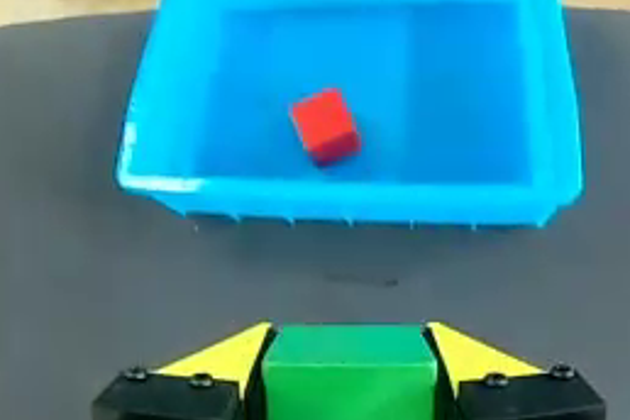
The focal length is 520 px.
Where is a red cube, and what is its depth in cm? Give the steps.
Location: (321, 118)
Edge pixels: (313, 97), (338, 160)
Size in pixels = sqrt((338 - 313)**2 + (160 - 97)**2) = 68 px
Real size ~ 3.8 cm
Distance from the camera = focal length * real size / size in pixels = 520 * 3.8 / 68 = 29.1 cm
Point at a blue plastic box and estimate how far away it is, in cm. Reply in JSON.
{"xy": [430, 15], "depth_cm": 32.9}
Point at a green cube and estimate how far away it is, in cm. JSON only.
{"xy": [347, 387], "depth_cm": 9.0}
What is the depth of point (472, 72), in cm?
31.1
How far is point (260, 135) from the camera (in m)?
0.314
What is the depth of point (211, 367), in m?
0.090
